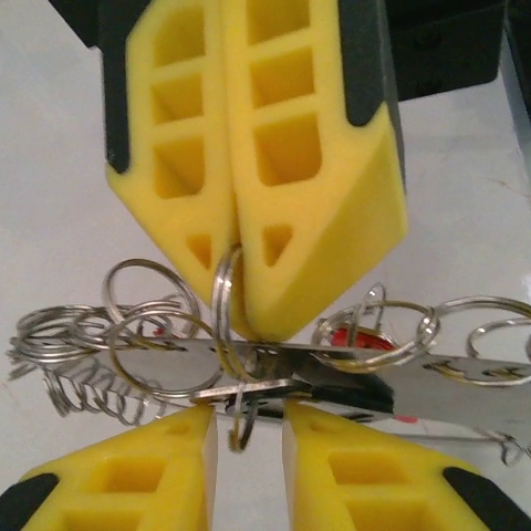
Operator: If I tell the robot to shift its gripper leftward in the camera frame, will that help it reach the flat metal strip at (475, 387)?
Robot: no
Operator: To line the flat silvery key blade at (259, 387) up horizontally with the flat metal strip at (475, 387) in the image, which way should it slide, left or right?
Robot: right
